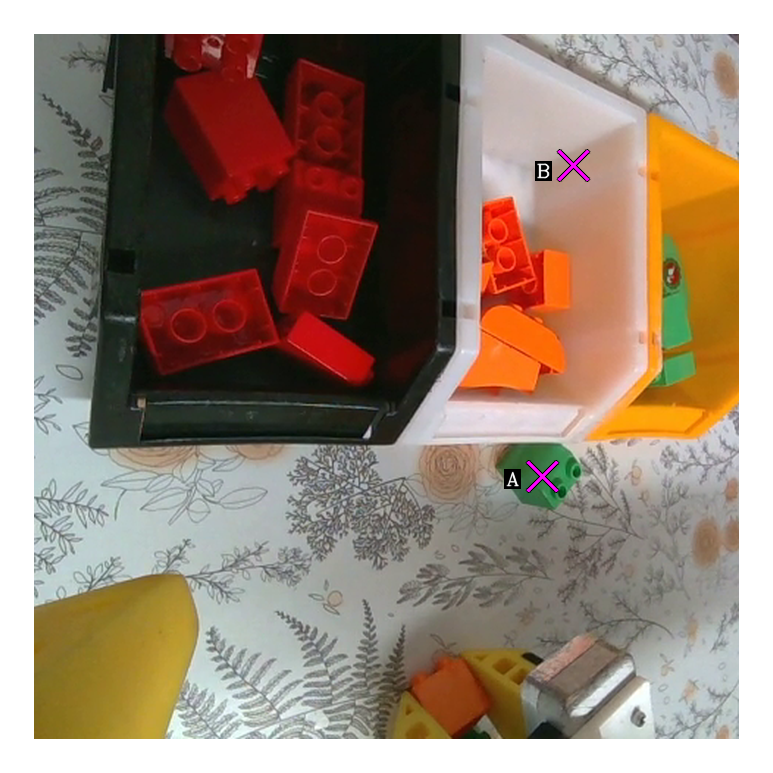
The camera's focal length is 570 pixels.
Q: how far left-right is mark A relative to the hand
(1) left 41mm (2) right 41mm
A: 2
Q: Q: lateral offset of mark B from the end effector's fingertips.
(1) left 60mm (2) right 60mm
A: 2
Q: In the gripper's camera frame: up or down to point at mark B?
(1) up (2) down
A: 1
